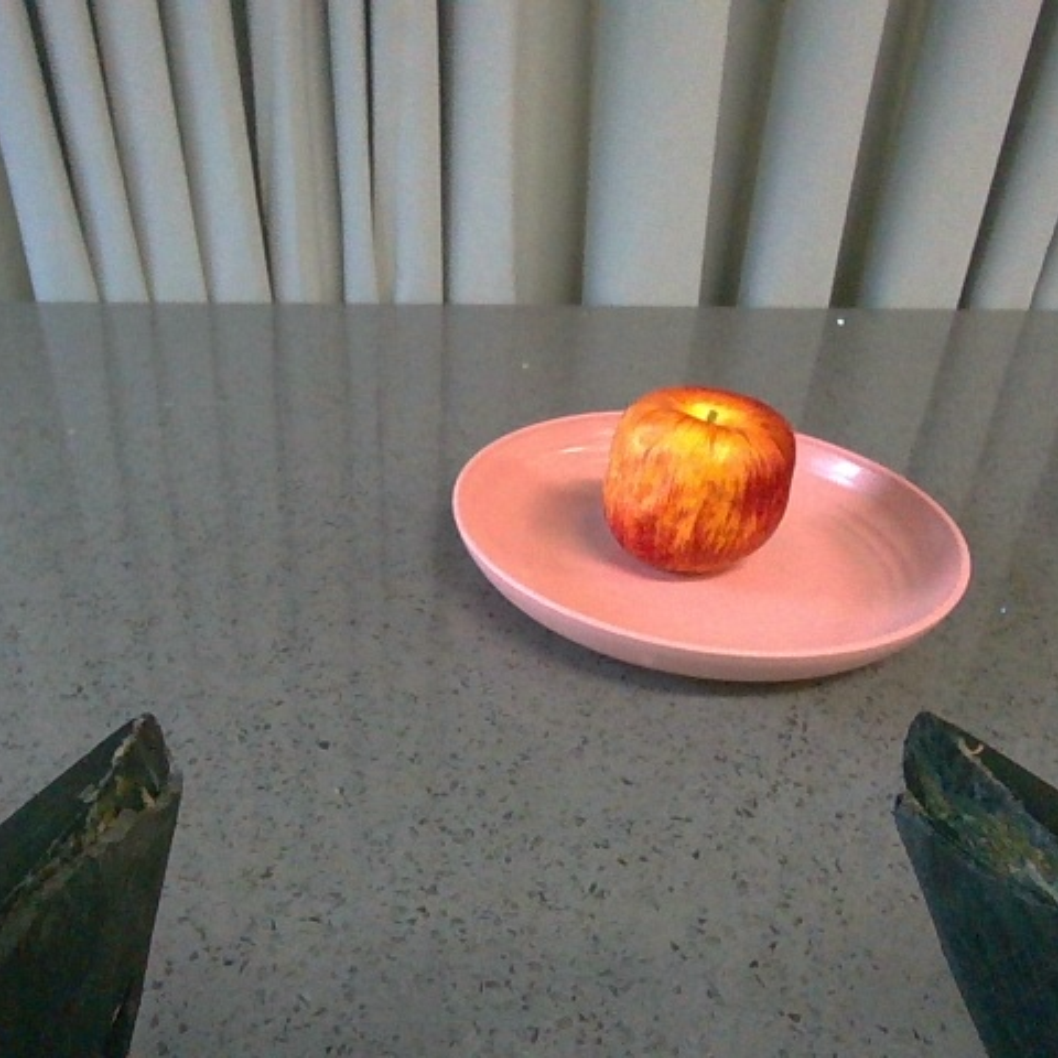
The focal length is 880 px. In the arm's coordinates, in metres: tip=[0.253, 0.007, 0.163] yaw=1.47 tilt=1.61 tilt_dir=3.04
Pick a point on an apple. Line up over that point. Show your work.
Apple: at (699, 479)
Going straight down, the gripper lands: below the image
Error right in the image: about 0.084 m
Error up in the image: about 0.200 m
Image right, in the arm's axes = (cos(yaw), sin(yaw)) = (cos(1.47), sin(1.47)) = (0.101, 0.995)
Image up, in the arm's axes = (-sin(yaw), cos(yaw)) = (-0.995, 0.101)
Move = error right * image right + error up * image up = 0.084 * (0.101, 0.995) + 0.200 * (-0.995, 0.101) = (-0.191, 0.104) m
Target = tip + move = (0.253, 0.007) + (-0.191, 0.104) = (0.062, 0.111) m
Length of the move = sqrt((-0.191)^2 + 0.104^2) = 0.217 m
Lined up already (within 0.02 m)? 0.217 >= 0.02, so no
